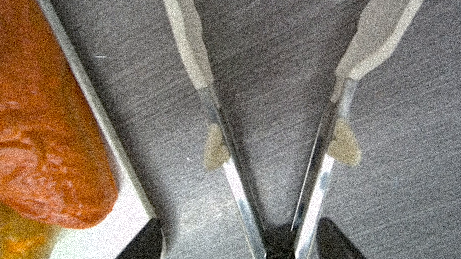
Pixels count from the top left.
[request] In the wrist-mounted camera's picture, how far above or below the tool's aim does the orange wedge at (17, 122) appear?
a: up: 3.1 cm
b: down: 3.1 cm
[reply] a
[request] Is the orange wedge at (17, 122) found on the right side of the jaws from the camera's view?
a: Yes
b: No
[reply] b
